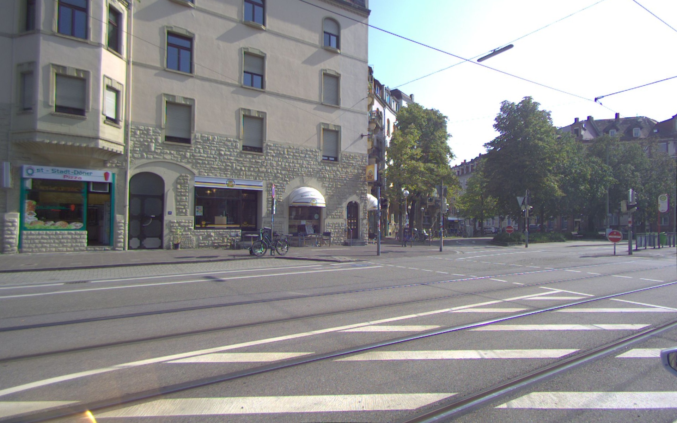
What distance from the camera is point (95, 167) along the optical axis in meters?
15.4

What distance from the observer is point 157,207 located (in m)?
17.0

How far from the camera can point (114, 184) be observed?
623 inches

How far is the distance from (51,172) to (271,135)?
398 inches

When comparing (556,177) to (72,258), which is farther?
(556,177)

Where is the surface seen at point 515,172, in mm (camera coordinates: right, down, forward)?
(16197, -3706, 32213)

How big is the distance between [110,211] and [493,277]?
52.6 feet

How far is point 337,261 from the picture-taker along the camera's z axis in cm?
1467

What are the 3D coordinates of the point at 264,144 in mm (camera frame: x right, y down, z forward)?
(-4343, -3779, 19706)

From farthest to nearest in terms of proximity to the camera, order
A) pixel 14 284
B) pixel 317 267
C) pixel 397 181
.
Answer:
pixel 397 181 → pixel 317 267 → pixel 14 284

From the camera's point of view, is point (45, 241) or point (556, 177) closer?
point (45, 241)

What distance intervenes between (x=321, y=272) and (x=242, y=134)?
11.5 meters

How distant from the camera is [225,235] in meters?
18.4

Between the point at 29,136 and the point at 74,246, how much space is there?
4.53m

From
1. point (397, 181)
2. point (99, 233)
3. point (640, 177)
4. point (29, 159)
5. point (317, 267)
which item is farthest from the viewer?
point (640, 177)

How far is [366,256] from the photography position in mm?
16492

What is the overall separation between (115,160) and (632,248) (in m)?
28.6

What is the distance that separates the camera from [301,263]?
14047mm

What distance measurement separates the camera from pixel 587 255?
53.2 feet

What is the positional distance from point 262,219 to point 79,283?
10.9 meters

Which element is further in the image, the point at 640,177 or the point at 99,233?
the point at 640,177

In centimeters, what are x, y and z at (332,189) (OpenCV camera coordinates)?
(-55, -153, 2204)

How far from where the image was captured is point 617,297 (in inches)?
271
